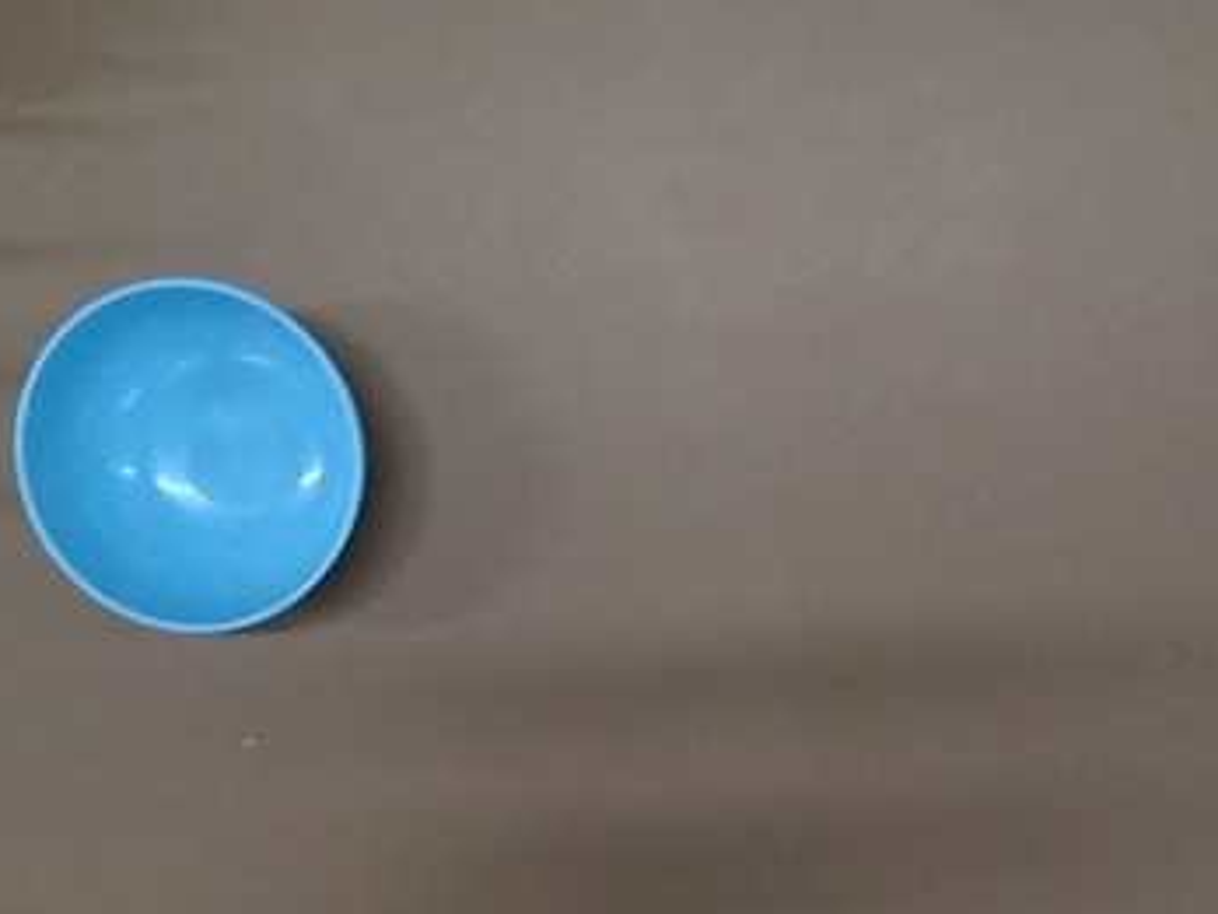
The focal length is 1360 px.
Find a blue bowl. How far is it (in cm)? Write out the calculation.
Position in the image: (194, 453)
Edge pixels: (189, 278), (189, 632)
Span in pixels = 632 − 278 = 354 px
Real span ≈ 13.7 cm
Distance = focal length × real span / span in pixels = 1360 × 13.7 / 354 = 52.6 cm
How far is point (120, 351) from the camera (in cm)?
52.8
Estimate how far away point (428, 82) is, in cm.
53.9
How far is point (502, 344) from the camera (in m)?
0.553
